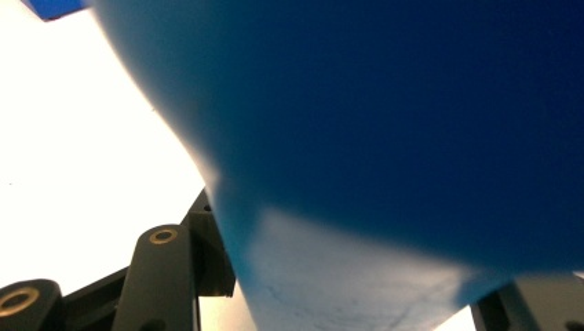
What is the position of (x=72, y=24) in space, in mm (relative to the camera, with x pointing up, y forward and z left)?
(143, 302, 223)

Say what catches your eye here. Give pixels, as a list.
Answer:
- bottle [384,124]

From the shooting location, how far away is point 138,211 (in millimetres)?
180

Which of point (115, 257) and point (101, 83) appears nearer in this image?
point (115, 257)

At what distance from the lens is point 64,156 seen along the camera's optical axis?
0.20 meters

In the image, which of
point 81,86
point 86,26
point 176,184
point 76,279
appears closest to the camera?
point 76,279

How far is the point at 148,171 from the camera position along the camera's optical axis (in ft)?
0.65

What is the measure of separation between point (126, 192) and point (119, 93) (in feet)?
0.33

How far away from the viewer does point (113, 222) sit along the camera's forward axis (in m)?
0.18

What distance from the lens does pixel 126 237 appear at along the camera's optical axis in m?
0.17

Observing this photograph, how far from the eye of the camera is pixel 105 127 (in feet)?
0.72

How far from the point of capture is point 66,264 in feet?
0.53

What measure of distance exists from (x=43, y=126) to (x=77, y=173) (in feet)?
0.20

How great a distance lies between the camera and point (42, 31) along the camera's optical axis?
293 millimetres

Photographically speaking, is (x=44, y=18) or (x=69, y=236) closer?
(x=69, y=236)

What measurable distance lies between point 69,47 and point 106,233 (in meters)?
0.21

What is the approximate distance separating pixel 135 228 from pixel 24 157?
10.4cm

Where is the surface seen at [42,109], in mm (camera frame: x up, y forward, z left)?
(43, 230, 193)
